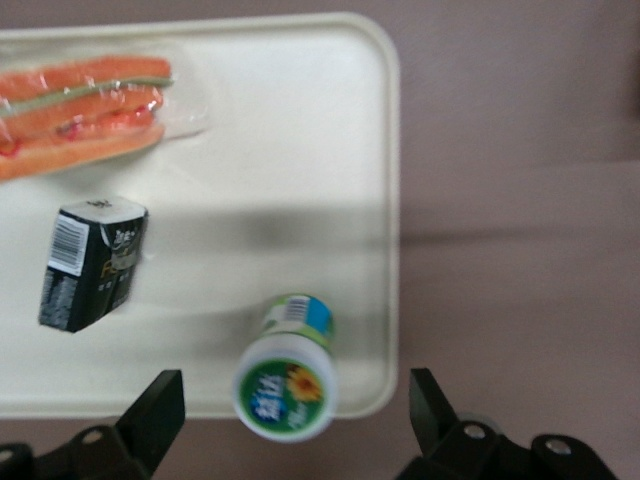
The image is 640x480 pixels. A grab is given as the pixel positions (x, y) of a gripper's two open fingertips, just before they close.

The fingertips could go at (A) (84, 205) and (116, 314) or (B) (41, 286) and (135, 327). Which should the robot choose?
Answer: B

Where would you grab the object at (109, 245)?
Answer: [[41, 280], [162, 240]]

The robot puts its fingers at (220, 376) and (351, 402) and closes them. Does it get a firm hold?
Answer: Yes

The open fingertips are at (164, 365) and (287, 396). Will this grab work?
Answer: No

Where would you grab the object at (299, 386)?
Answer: [[227, 351], [352, 379]]

